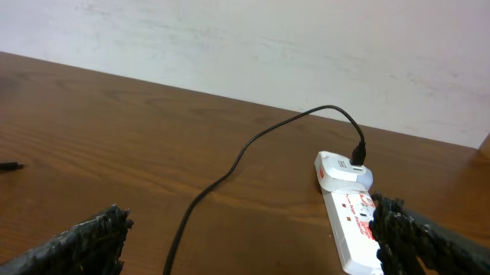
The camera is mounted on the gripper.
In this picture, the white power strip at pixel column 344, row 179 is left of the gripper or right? right
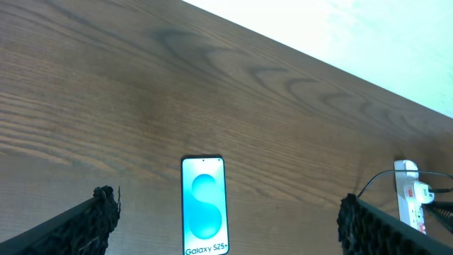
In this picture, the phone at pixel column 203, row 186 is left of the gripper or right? left
